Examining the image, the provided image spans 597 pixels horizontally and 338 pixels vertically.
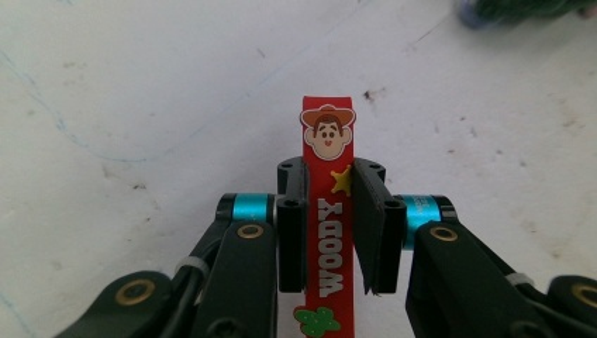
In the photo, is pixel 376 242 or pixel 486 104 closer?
pixel 376 242

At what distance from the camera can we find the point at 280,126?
5.66 inches

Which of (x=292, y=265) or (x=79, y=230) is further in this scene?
(x=79, y=230)

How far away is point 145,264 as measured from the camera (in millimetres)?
121

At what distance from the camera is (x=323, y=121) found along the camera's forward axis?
0.095 m

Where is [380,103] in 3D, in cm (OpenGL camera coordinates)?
(4.2, 3.3, -15.4)

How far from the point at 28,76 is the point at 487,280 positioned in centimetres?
18.3

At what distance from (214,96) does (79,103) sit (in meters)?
0.059

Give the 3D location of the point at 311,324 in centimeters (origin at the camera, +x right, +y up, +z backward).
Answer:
(0.5, -5.1, -9.9)

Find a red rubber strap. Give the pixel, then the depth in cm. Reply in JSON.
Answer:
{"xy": [327, 233], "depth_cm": 9.7}

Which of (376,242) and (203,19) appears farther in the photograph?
(203,19)

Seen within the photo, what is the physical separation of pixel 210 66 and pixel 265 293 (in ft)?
0.408

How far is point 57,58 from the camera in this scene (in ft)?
0.451

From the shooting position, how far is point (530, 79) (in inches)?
6.76

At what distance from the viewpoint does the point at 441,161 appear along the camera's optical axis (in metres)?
0.151

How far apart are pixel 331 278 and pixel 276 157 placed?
0.062m

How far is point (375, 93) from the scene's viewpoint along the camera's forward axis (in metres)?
0.155

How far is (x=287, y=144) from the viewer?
0.467ft
